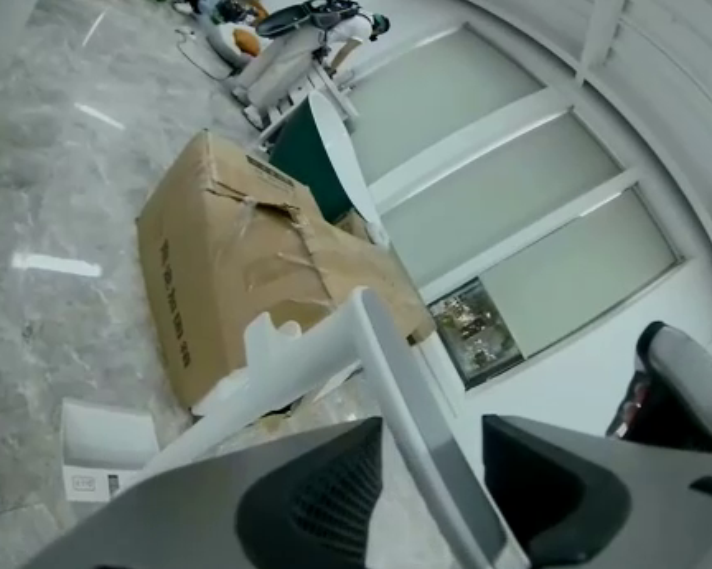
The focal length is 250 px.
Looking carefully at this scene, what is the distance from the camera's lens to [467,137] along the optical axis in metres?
1.725

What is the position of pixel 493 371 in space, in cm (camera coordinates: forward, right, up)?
(158.4, 99.9, -65.9)

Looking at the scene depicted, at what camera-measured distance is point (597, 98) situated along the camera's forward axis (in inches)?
47.57

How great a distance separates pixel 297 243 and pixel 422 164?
5.791ft

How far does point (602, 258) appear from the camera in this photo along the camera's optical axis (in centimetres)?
125.7

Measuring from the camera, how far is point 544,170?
152.1 centimetres

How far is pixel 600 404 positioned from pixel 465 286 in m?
1.327

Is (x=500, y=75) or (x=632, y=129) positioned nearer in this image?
(x=632, y=129)

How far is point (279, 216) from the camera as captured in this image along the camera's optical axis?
0.505m

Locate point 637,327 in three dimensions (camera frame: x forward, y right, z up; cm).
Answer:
(97.3, 183.5, -27.1)

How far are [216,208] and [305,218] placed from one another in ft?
0.753

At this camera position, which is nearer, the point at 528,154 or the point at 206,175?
the point at 206,175

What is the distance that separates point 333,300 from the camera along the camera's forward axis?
0.426 meters

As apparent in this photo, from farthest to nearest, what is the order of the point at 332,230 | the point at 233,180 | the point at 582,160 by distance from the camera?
1. the point at 582,160
2. the point at 233,180
3. the point at 332,230

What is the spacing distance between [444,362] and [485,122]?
1.985m

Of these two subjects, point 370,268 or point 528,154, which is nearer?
point 370,268

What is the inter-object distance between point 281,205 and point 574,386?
1892mm

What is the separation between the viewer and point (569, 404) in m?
1.153

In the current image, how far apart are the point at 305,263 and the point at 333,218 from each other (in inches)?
44.50

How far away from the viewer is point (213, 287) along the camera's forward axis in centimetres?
47.3

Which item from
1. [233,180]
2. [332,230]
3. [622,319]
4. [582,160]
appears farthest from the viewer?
[582,160]

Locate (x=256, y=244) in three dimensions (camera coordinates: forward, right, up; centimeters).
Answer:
(48.9, -19.4, 7.6)

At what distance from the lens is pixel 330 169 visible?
1496mm
